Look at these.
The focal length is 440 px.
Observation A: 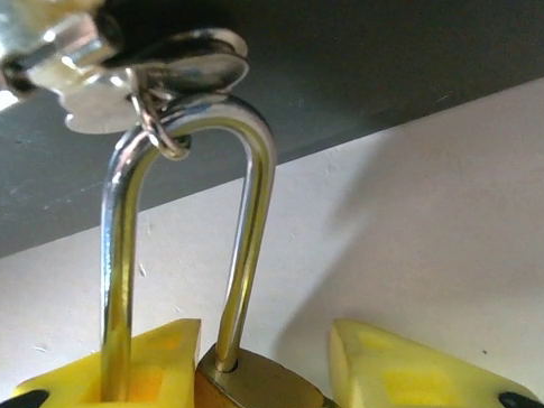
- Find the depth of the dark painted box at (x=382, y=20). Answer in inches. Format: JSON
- {"value_in": 2.3}
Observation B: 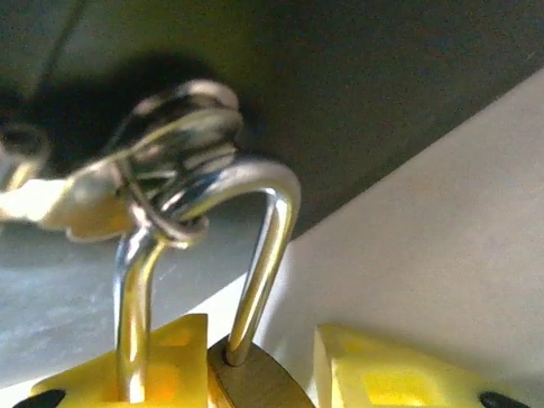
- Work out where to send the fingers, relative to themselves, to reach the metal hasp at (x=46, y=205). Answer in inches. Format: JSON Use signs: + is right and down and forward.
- {"right_in": -1.2, "down_in": -1.7, "forward_in": -0.7}
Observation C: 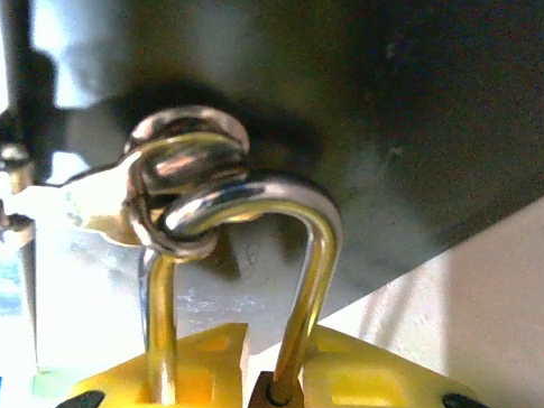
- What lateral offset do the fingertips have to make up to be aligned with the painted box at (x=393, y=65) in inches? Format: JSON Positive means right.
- {"right_in": 0.5}
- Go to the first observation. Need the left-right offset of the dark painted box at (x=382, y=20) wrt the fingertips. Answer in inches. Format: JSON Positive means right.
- {"right_in": 0.6}
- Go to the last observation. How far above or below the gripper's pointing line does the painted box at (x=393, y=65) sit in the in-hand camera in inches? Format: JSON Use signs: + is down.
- {"down_in": -2.5}
